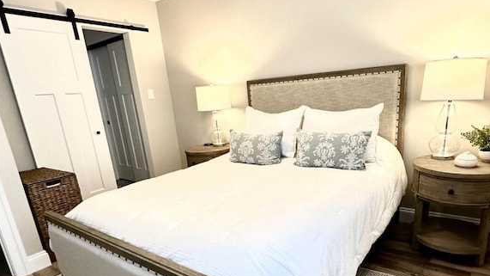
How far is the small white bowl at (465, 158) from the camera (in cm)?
205.7
